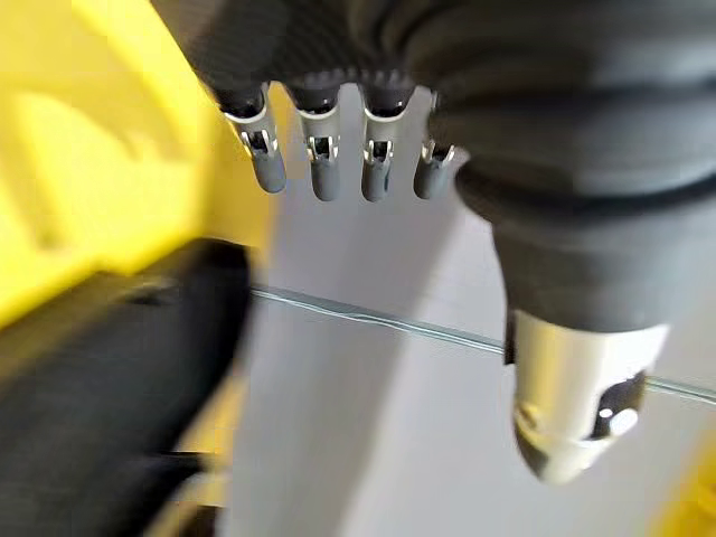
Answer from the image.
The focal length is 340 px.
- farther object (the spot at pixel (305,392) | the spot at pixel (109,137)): spot at pixel (305,392)
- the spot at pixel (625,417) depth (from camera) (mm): 78
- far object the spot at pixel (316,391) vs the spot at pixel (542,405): spot at pixel (316,391)
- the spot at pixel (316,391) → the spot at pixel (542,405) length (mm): 667
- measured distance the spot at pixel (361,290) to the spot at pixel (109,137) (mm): 523
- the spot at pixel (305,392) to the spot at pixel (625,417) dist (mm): 681
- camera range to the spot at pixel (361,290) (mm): 658
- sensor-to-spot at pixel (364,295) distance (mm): 662
